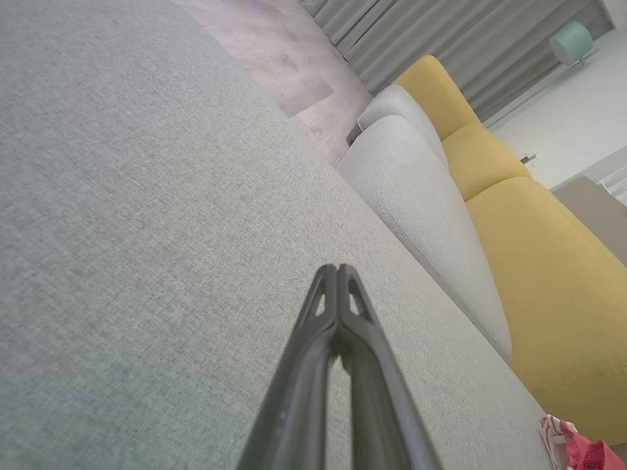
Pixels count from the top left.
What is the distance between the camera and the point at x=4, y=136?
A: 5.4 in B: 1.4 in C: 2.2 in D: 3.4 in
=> A
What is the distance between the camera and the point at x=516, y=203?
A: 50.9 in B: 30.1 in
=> A
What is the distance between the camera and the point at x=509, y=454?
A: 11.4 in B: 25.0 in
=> A
